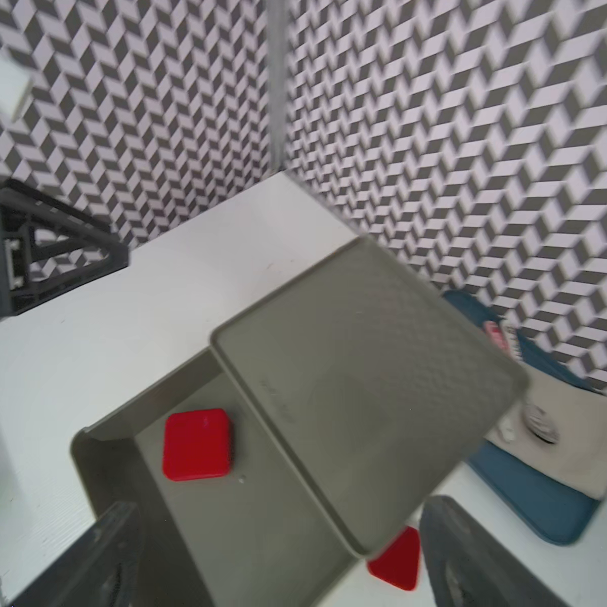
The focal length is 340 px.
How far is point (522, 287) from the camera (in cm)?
47.3
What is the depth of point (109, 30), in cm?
47.4
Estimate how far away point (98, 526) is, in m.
0.077
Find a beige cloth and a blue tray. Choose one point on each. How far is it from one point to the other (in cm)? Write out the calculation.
Beige cloth: pixel (576, 460), depth ≈ 42.9 cm
Blue tray: pixel (556, 511), depth ≈ 41.8 cm
Gap in the image plane ≈ 6.5 cm
Depth gap = 42.9 - 41.8 = 1.1 cm
Distance = √(gap in the image plane² + depth gap²) = √(6.5² + 1.1²) = 6.6 cm
